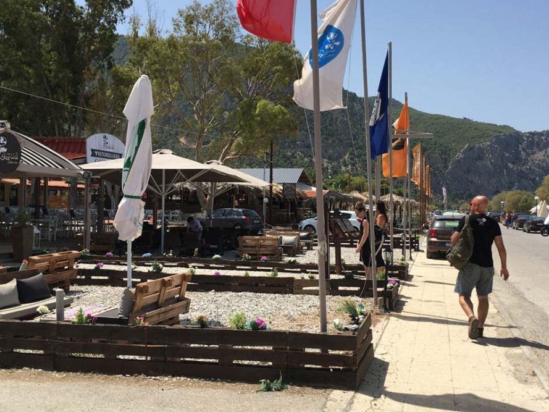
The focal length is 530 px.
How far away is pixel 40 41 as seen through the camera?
117ft

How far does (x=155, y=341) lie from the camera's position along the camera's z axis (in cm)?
537

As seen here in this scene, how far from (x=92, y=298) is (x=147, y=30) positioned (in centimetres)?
2864

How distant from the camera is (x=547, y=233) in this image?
1671 inches

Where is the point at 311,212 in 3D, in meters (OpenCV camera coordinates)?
(3.04, 0.55, 43.69)

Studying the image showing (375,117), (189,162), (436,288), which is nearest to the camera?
(375,117)

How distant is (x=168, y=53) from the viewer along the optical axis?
105 feet

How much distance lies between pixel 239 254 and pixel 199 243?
1420 millimetres

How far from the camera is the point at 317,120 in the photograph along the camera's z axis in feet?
19.0

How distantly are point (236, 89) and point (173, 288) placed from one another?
90.1 ft

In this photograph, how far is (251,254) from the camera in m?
16.2

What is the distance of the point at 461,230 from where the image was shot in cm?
698

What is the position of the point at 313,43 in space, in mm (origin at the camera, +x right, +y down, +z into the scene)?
(412, -1719, 5612)

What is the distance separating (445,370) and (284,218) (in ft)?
114

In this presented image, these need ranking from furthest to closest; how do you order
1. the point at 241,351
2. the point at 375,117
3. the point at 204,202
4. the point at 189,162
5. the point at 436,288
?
1. the point at 204,202
2. the point at 189,162
3. the point at 436,288
4. the point at 375,117
5. the point at 241,351

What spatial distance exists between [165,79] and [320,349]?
3008 centimetres

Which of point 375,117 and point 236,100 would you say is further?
point 236,100

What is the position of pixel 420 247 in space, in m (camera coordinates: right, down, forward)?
(6.96, 1.98, 25.34)

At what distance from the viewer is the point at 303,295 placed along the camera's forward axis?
9.99 meters

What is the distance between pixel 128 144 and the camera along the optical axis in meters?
8.47

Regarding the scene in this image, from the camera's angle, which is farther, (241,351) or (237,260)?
(237,260)

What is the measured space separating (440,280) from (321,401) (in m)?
8.82

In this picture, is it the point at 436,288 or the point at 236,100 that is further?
the point at 236,100
